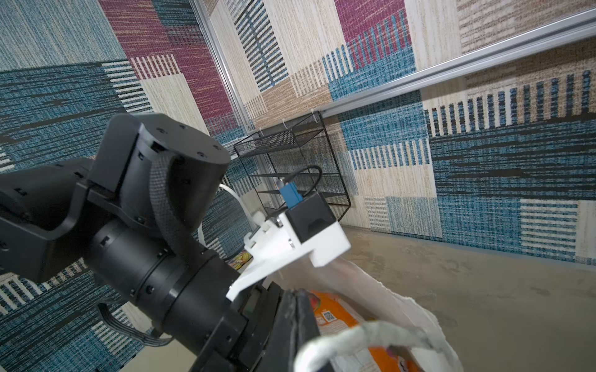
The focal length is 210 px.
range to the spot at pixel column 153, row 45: 67.8cm
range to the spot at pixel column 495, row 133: 40.2cm
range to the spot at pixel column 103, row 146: 13.1cm
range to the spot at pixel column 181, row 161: 12.8cm
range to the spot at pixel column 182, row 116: 73.6cm
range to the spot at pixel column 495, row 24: 34.0cm
